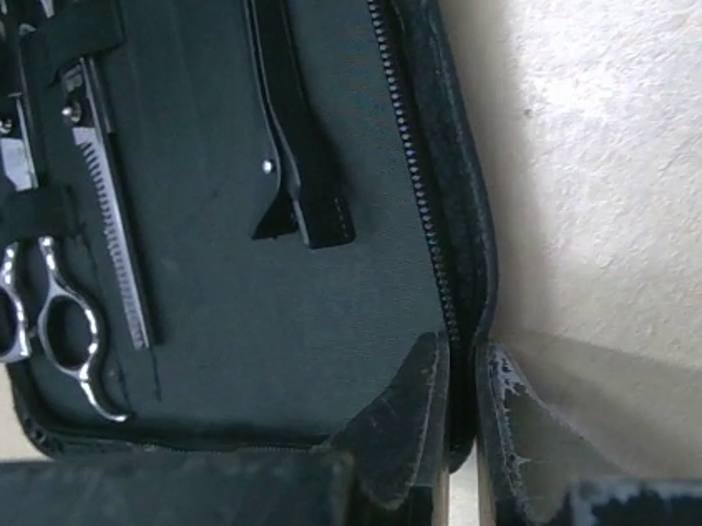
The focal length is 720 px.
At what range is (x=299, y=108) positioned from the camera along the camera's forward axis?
0.17 metres

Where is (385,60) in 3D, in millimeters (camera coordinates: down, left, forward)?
(-42, -7, 151)

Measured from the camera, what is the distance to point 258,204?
184mm

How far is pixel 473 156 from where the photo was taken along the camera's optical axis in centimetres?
14.9

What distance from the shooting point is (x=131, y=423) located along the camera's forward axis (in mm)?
238

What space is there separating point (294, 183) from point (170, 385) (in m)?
0.09

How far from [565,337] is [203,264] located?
0.10 meters

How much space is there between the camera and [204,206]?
200 mm

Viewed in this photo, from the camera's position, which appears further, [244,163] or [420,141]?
[244,163]

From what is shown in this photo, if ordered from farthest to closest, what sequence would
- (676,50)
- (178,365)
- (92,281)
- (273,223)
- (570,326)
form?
(92,281)
(178,365)
(273,223)
(570,326)
(676,50)

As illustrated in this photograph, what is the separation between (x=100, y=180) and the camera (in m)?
0.23

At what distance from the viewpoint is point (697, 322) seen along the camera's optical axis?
131mm

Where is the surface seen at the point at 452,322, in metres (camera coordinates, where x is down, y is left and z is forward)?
(0.012, -0.021, 0.147)

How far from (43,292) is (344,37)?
14.4cm

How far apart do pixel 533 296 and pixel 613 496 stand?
0.408 ft

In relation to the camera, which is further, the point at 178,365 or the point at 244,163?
the point at 178,365

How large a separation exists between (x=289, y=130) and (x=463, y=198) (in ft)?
0.15

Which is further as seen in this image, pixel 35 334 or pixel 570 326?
pixel 35 334

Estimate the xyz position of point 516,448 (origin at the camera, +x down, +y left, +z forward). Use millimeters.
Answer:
(22, -20, 85)

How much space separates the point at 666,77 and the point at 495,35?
0.127 ft

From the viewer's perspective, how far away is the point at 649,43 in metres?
0.13

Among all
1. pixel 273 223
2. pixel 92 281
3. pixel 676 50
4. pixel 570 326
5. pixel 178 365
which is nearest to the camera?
pixel 676 50

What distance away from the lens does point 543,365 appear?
0.15m
